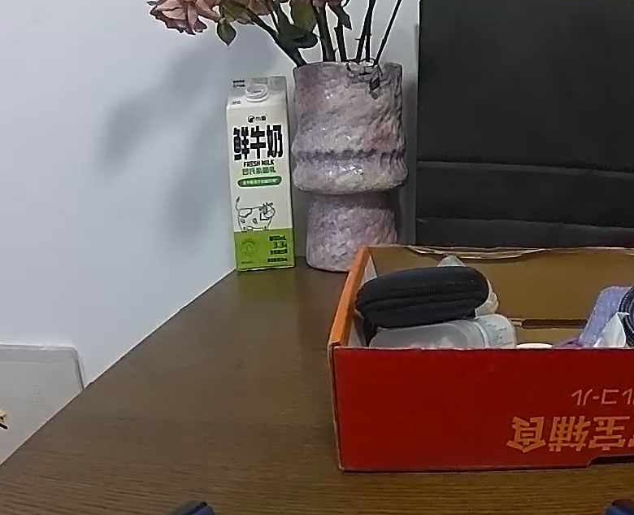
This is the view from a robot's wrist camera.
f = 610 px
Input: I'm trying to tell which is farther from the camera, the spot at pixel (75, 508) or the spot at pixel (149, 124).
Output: the spot at pixel (149, 124)
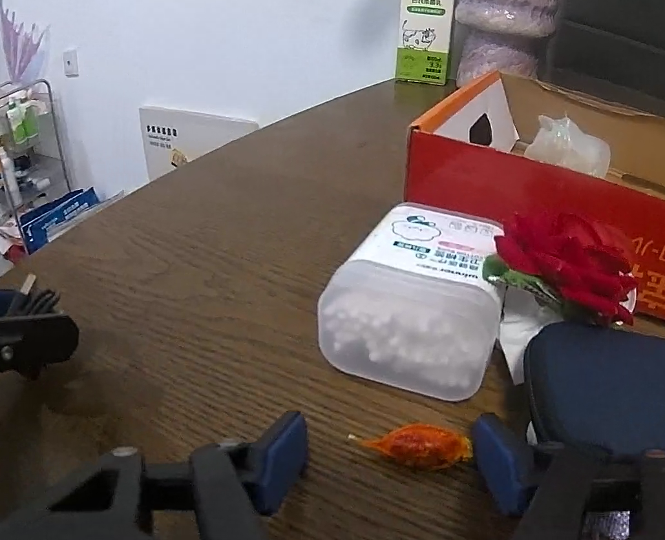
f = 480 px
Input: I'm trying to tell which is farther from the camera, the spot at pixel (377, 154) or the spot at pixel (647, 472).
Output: the spot at pixel (377, 154)
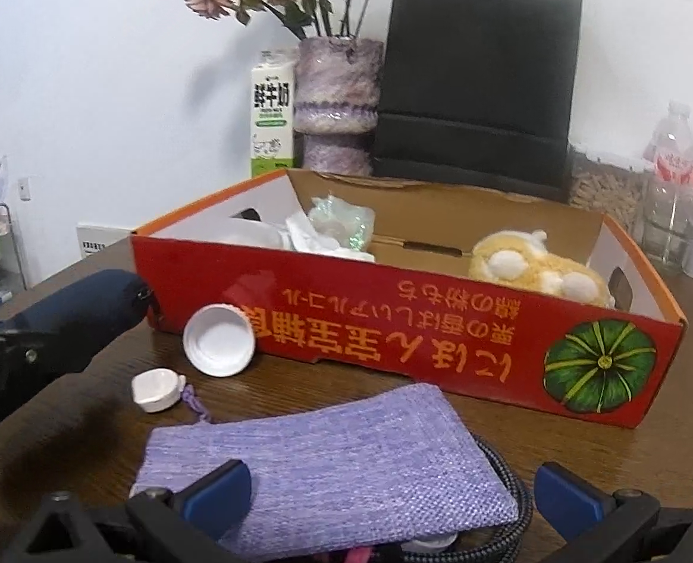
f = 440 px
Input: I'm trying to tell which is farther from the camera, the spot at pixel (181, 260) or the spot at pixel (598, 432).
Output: the spot at pixel (181, 260)
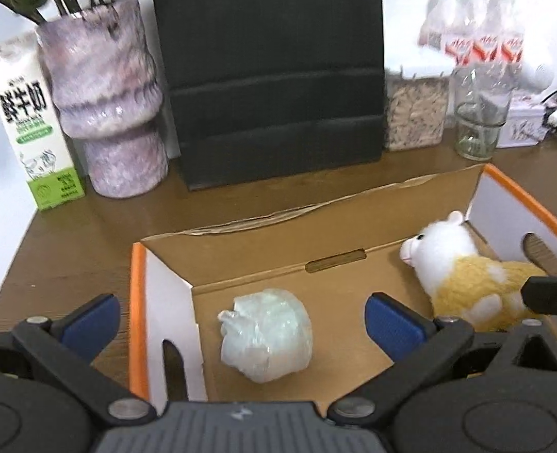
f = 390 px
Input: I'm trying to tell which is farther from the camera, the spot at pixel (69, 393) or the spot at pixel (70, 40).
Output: the spot at pixel (70, 40)
